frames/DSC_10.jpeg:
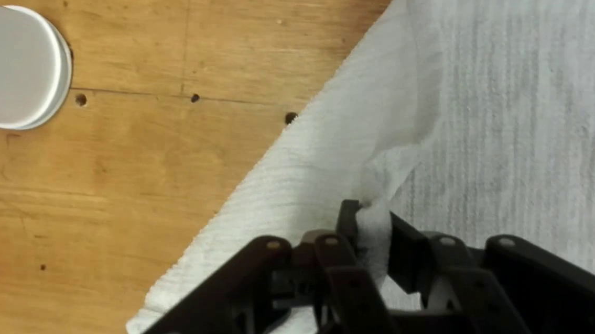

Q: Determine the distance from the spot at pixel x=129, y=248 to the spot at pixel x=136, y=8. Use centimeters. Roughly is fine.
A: 18
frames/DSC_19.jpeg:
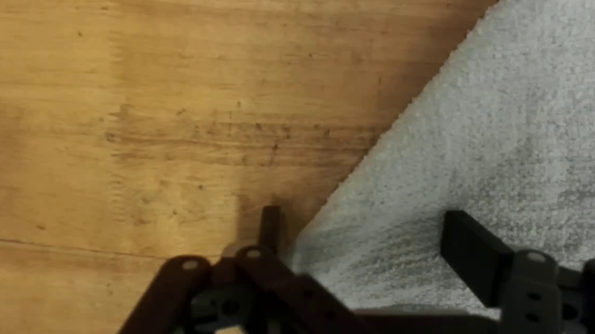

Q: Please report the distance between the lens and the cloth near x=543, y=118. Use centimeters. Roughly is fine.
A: 14
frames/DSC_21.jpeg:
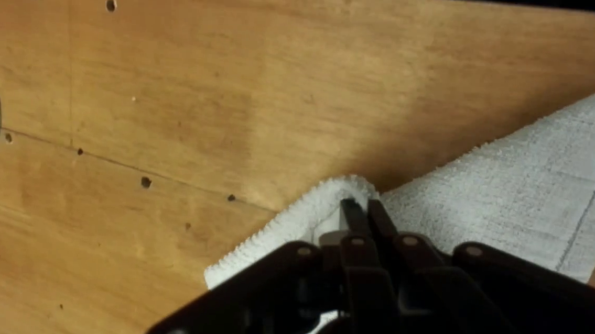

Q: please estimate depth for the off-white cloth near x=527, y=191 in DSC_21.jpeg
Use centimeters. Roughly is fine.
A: 18
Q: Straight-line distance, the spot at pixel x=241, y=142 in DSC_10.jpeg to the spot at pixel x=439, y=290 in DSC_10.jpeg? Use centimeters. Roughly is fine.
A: 19
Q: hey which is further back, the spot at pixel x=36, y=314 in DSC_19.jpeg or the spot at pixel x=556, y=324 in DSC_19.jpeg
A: spot at pixel x=36, y=314 in DSC_19.jpeg
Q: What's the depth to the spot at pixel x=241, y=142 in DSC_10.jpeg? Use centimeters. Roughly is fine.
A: 26
